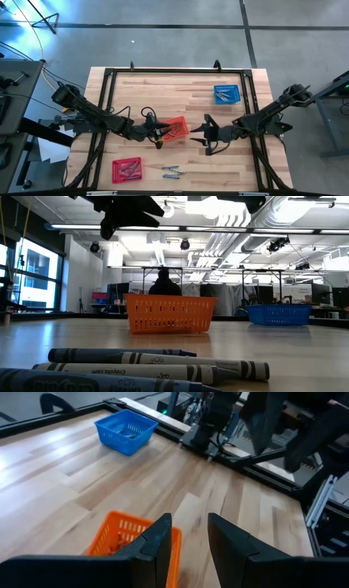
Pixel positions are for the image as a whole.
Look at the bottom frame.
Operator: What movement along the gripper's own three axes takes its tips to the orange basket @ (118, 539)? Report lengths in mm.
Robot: left 101, down 110, forward 138
